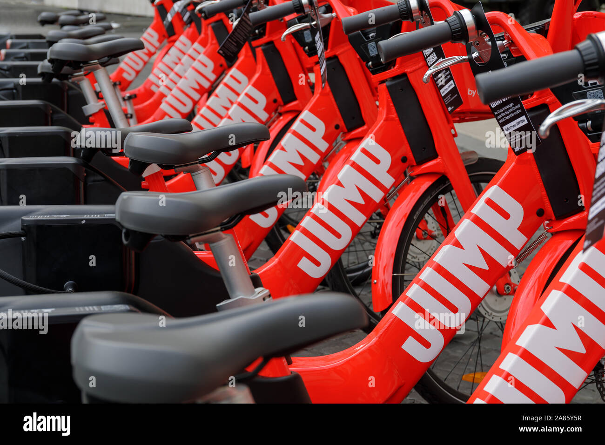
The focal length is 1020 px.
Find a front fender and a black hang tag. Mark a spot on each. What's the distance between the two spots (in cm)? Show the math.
Front fender: at (393, 239), depth ≈ 183.0 cm
Black hang tag: at (443, 74), depth ≈ 168.5 cm
Difference in the image plane ≈ 28.2 cm
Depth difference = 183.0 − 168.5 = 14.5 cm
Straight-line distance = √(difference in the image plane² + depth difference²) = √(28.2² + 14.5²) = 31.7 cm
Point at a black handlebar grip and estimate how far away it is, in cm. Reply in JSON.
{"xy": [530, 76], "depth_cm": 109.2}
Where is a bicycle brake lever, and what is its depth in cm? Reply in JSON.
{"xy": [308, 25], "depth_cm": 202.3}
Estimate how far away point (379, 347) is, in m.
1.657
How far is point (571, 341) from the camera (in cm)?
134.4
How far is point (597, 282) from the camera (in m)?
1.335
